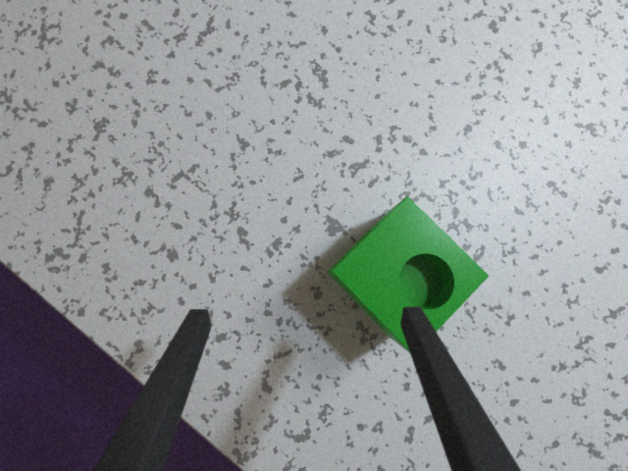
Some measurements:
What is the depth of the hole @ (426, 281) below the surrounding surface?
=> 1.6 cm
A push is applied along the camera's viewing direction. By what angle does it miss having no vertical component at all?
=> 83°
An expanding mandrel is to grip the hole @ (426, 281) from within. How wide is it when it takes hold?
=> 3.0 cm
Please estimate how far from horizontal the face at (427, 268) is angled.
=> 0°
